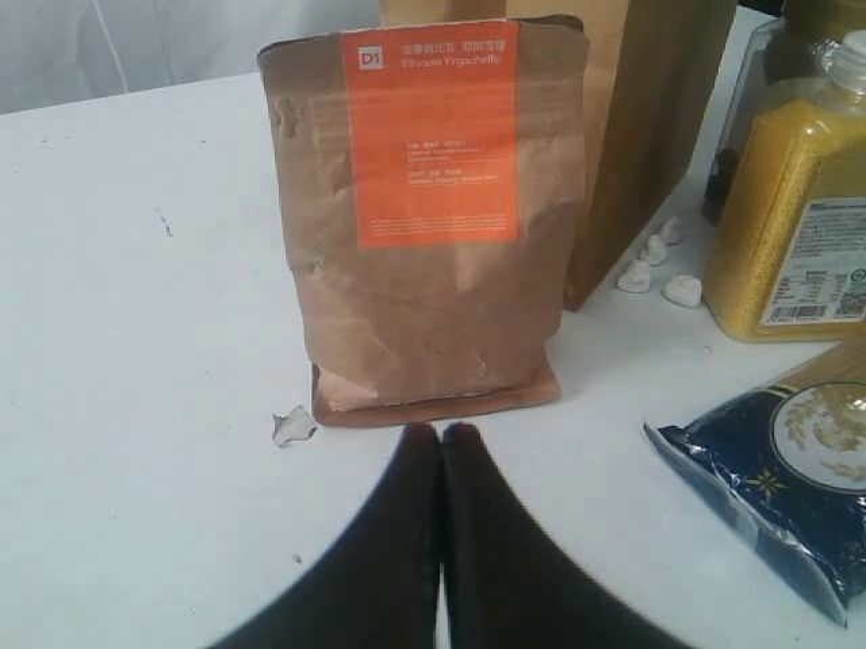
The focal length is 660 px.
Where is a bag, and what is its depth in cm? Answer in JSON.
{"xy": [428, 142], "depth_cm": 26.7}
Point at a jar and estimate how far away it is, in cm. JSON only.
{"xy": [794, 46], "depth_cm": 37.7}
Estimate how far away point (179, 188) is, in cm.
50.5
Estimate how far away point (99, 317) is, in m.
0.39
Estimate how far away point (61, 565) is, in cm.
26.8
